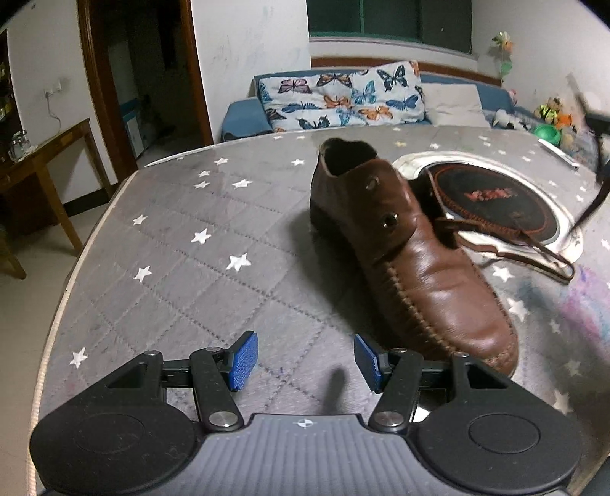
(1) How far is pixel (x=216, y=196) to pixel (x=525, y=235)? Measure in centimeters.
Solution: 40.7 cm
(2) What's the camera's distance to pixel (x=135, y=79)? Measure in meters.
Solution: 2.701 m
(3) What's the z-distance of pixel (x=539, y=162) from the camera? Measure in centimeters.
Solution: 45.7 cm
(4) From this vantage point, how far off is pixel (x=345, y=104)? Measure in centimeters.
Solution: 162.8 cm
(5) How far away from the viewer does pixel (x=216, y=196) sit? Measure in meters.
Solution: 0.365 m
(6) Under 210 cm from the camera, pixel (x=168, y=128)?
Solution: No
